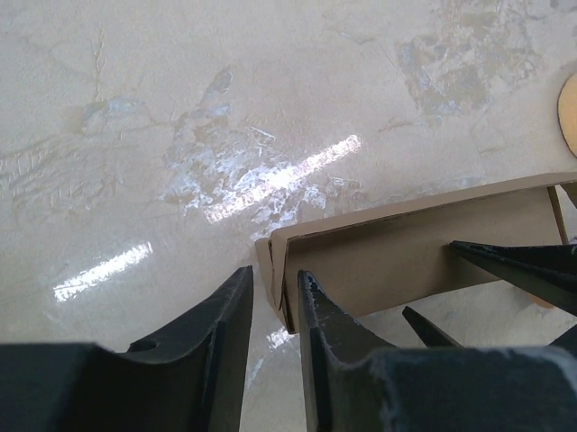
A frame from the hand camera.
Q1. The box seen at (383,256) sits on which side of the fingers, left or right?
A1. For the box seen at (383,256), it's right.

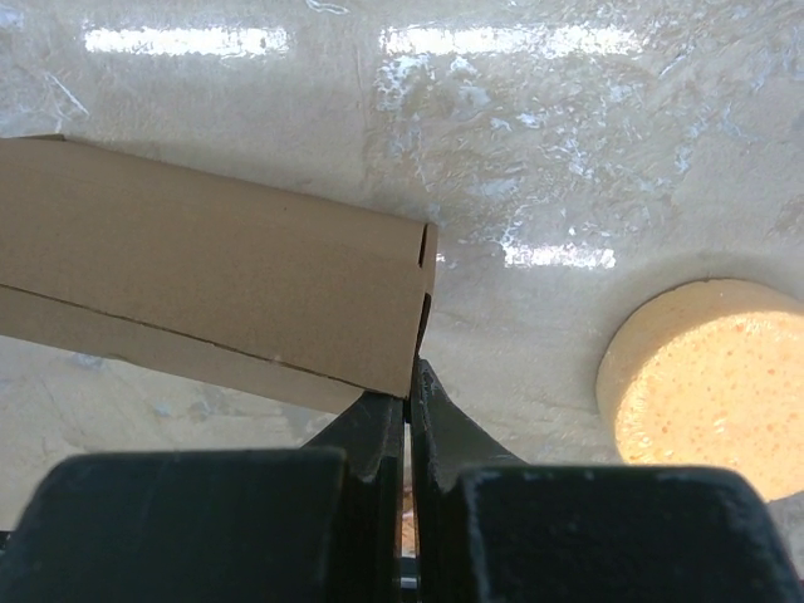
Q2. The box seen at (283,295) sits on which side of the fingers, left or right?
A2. For the box seen at (283,295), it's left.

